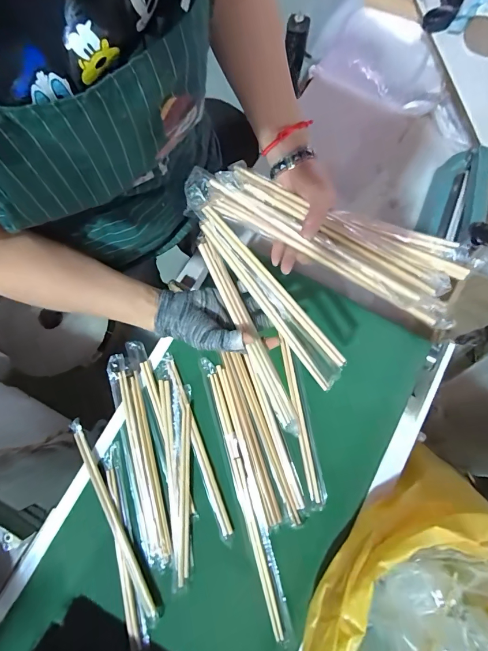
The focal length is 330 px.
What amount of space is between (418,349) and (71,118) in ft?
1.768

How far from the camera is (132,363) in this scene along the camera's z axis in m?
0.528

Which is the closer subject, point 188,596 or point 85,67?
point 85,67

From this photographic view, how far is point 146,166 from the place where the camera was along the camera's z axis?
10.45 inches

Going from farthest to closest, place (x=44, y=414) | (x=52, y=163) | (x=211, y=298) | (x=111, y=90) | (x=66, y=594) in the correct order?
(x=44, y=414) > (x=66, y=594) > (x=211, y=298) > (x=52, y=163) > (x=111, y=90)

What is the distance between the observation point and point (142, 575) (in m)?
0.461

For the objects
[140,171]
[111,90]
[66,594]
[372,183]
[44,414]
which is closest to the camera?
[111,90]

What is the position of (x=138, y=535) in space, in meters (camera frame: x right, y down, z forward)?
(-0.152, 0.303, 0.475)

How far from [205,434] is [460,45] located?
41.22 inches

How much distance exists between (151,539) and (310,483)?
0.243 metres

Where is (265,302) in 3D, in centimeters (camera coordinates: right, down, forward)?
(2.5, -2.7, 38.7)

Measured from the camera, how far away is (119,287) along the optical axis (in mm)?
368

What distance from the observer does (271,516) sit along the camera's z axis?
1.563 ft

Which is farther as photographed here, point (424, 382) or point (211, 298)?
point (424, 382)

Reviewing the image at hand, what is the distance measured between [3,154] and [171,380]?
14.79 inches

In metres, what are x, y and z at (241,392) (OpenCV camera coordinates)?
(-0.004, 0.105, 0.521)

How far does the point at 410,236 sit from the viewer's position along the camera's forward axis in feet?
1.165

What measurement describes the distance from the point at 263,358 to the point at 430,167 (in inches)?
29.10

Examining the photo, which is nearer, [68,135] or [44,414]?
[68,135]

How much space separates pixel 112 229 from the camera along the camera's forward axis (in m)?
0.399

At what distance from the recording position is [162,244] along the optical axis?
0.463 meters

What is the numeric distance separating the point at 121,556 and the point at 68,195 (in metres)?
0.481

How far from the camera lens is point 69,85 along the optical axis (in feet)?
0.625
